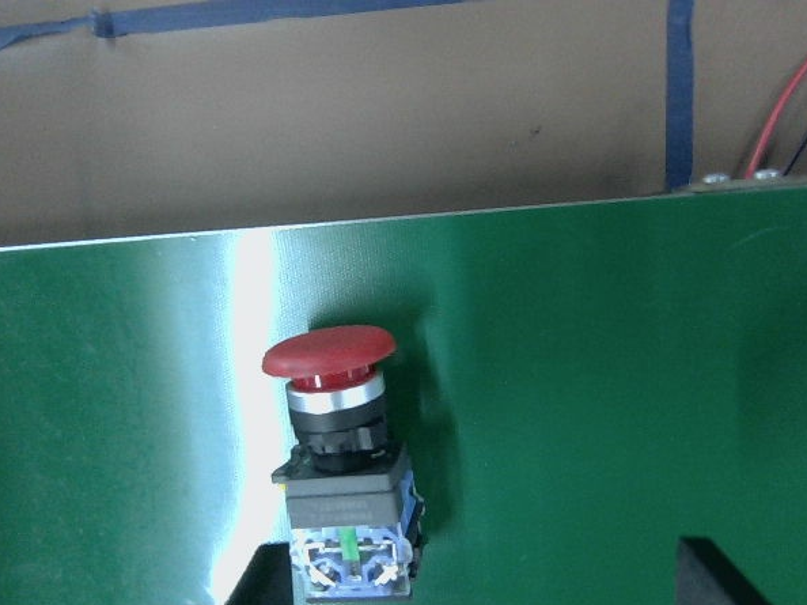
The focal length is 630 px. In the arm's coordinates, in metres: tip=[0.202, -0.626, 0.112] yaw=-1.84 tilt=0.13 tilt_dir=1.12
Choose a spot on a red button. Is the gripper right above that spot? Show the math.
Red button: pixel (324, 359)
Where the gripper would land: (488, 490)
Offset right in the image ≈ -0.044 m
Offset up in the image ≈ 0.048 m
Image right, in the arm's axes = (cos(yaw), sin(yaw)) = (cos(-1.84), sin(-1.84)) = (-0.266, -0.964)
Image up, in the arm's axes = (-sin(yaw), cos(yaw)) = (0.964, -0.266)
Move = offset right * image right + offset up * image up = -0.044 * (-0.266, -0.964) + 0.048 * (0.964, -0.266) = (0.058, 0.030) m
Target = tip + move = (0.202, -0.626) + (0.058, 0.030) = (0.260, -0.596) m
Distance to move = sqrt(0.058^2 + 0.030^2) = 0.065 m
Lined up (within 0.02 m)? 0.065 >= 0.02, so no
